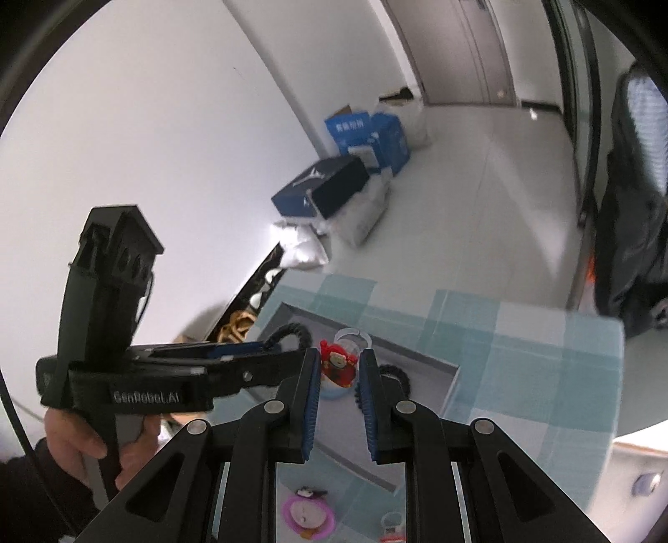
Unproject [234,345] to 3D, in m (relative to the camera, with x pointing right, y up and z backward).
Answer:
(-0.083, -0.043, -0.185)

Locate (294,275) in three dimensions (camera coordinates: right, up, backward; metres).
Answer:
(-0.067, 0.021, -0.368)

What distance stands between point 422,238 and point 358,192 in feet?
1.081

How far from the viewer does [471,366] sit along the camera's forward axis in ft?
0.657

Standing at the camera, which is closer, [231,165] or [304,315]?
[304,315]

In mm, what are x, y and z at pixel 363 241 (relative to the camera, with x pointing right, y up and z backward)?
(90, 189, -1002)

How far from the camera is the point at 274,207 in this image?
1057 mm

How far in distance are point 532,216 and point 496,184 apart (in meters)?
0.254

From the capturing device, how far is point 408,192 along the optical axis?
108.5 centimetres

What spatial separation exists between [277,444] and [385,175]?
126.3cm

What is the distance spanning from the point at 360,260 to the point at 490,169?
0.787 m

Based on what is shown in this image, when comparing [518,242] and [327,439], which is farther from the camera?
[518,242]

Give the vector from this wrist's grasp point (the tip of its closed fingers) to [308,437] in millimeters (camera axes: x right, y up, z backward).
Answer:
(-11, -10, 58)

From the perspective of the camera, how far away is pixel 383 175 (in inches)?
44.54

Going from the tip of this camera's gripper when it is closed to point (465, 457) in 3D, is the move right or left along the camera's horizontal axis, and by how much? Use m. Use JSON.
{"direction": "right", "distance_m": 0.039}

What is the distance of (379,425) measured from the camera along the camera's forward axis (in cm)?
7.4

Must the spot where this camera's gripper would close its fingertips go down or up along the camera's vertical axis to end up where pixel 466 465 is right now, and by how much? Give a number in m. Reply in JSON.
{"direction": "down", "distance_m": 0.020}

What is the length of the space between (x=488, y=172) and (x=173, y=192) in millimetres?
1320

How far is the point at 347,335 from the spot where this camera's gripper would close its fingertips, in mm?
15

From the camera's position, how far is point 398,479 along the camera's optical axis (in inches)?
6.53

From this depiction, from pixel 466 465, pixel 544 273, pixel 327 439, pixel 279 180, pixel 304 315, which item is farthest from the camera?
pixel 279 180

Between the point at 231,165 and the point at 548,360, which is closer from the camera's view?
the point at 548,360

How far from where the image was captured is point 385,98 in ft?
3.582

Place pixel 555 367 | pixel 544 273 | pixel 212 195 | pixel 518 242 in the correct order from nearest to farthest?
pixel 555 367 → pixel 544 273 → pixel 518 242 → pixel 212 195

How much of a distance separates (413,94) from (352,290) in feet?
4.430

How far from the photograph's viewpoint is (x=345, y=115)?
101.9cm

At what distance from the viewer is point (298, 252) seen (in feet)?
3.340
